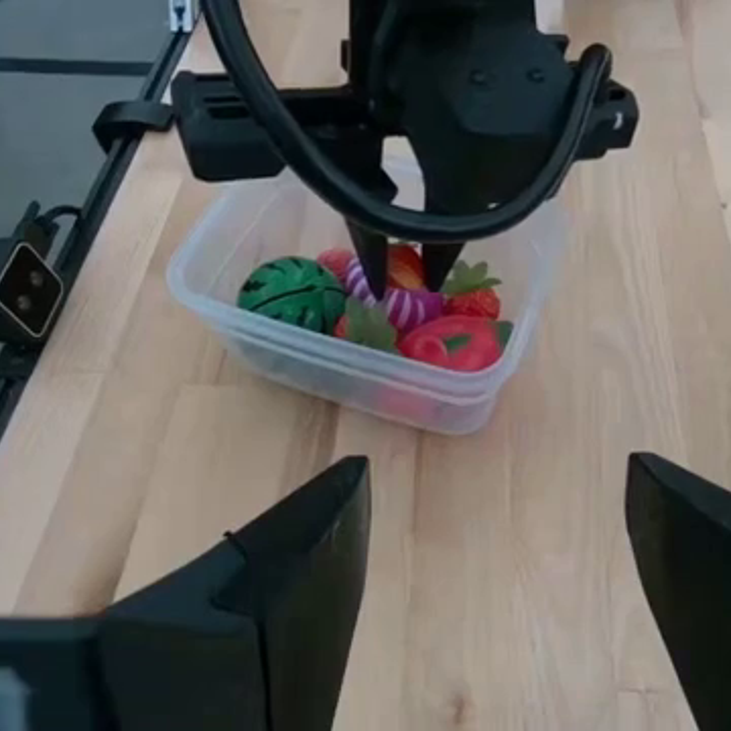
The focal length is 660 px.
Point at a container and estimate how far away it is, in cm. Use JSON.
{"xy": [271, 222], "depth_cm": 35.7}
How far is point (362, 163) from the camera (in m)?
0.245
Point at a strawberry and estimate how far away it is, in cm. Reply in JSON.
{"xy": [468, 287], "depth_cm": 36.5}
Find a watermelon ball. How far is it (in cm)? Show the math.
Pixel: (293, 293)
Endpoints: (250, 275), (343, 306)
Span in pixels = sqrt((343 - 250)**2 + (306 - 275)**2) = 98 px
Real span ~ 5.0 cm
Depth = focal length * real span / span in pixels = 660 * 5.0 / 98 = 33.7 cm
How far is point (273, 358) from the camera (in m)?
0.320
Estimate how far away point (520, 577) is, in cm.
30.5
